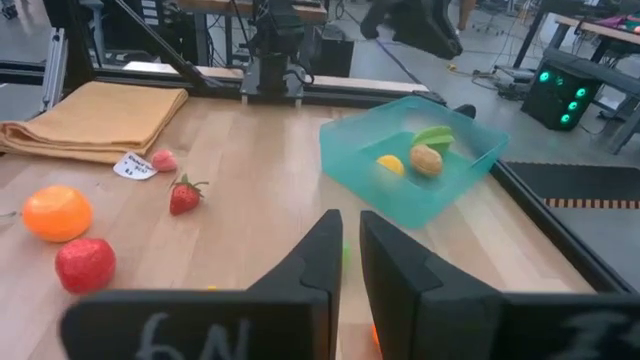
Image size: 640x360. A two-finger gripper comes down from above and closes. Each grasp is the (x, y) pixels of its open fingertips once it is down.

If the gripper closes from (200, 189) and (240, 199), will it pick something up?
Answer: No

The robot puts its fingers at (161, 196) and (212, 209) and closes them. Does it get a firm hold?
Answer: Yes

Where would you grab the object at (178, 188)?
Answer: [[169, 196], [205, 207]]

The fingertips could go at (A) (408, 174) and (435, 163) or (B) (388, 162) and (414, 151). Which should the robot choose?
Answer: A

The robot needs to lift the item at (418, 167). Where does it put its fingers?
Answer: [[404, 160], [444, 174]]

